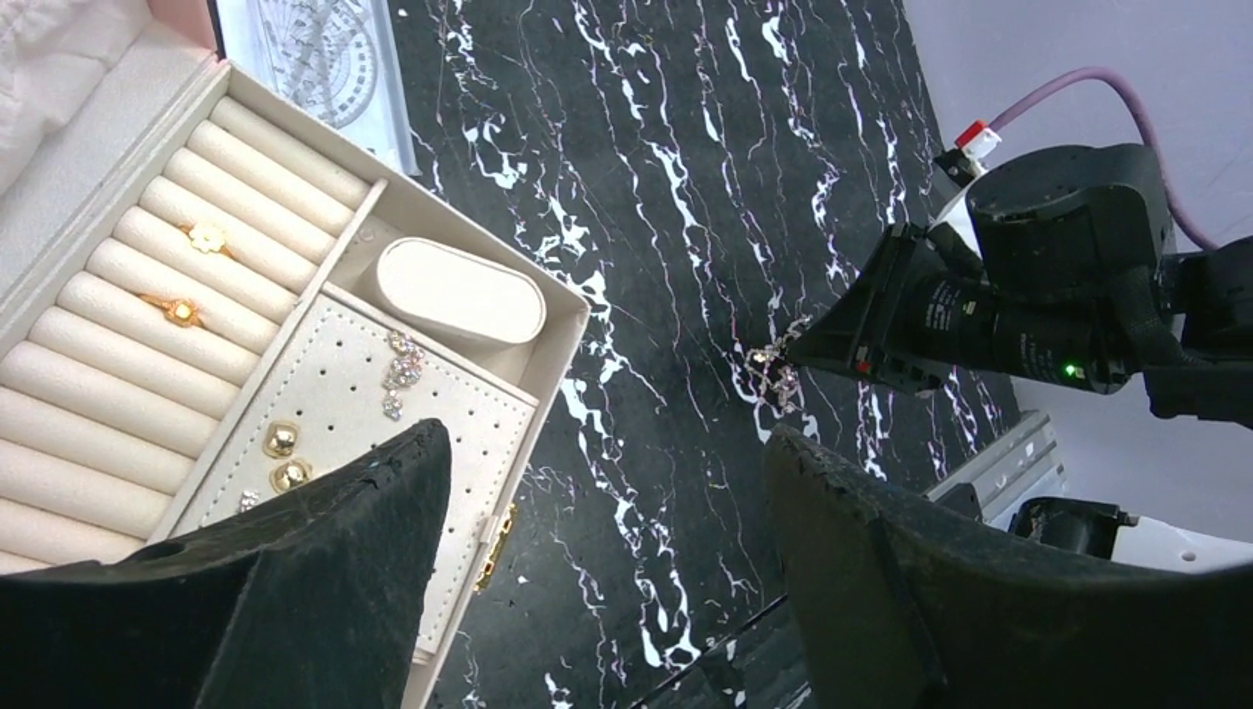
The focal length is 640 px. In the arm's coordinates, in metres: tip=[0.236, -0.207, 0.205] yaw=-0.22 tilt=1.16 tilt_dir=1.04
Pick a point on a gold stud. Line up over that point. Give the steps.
Gold stud: at (280, 436)
Going straight down, the gripper lands at: (378, 459)
Offset right in the picture ≈ -0.054 m
Offset up in the picture ≈ 0.004 m
Picture right, in the arm's axes = (cos(yaw), sin(yaw)) = (cos(-0.22), sin(-0.22)) = (0.976, -0.218)
Picture up, in the arm's axes = (-sin(yaw), cos(yaw)) = (0.218, 0.976)
Move = offset right × picture right + offset up × picture up = -0.054 × (0.976, -0.218) + 0.004 × (0.218, 0.976) = (-0.052, 0.016) m
New position = tip + move = (0.236, -0.207) + (-0.052, 0.016) = (0.184, -0.191) m
Distance to move = √((-0.052)² + 0.016²) = 0.054 m
Lined up already (within 0.02 m)? 0.054 ≥ 0.02, so no
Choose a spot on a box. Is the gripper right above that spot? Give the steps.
Box: at (111, 166)
Going straight down, the gripper lands at: (378, 459)
Offset right in the picture ≈ -0.110 m
Offset up in the picture ≈ 0.087 m
Picture right, in the arm's axes = (cos(yaw), sin(yaw)) = (cos(-0.22), sin(-0.22)) = (0.976, -0.218)
Picture up, in the arm's axes = (-sin(yaw), cos(yaw)) = (0.218, 0.976)
Move = offset right × picture right + offset up × picture up = -0.110 × (0.976, -0.218) + 0.087 × (0.218, 0.976) = (-0.088, 0.109) m
New position = tip + move = (0.236, -0.207) + (-0.088, 0.109) = (0.148, -0.098) m
Distance to move = √((-0.088)² + 0.109²) = 0.140 m
Lined up (within 0.02 m)? 0.140 ≥ 0.02, so no
